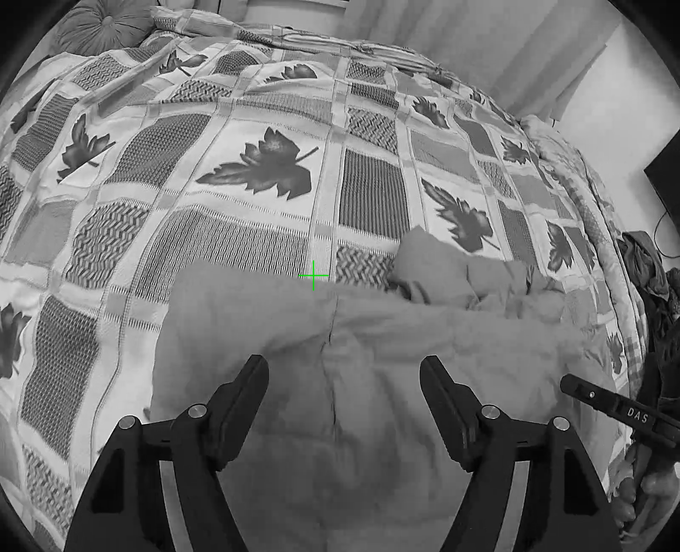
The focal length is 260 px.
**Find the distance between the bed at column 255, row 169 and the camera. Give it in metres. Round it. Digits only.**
0.28

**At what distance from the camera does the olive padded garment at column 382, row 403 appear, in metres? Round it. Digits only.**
0.15

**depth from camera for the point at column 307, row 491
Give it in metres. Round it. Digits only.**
0.11

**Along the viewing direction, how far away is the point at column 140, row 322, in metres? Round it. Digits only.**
0.17

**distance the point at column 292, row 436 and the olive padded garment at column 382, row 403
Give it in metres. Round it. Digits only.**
0.06

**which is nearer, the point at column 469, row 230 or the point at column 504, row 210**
point at column 469, row 230

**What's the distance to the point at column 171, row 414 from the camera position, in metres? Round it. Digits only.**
0.11

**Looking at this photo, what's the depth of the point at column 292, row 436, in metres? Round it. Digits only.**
0.13

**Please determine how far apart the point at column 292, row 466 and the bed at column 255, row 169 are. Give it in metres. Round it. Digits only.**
0.30

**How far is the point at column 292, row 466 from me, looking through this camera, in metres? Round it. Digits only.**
0.12

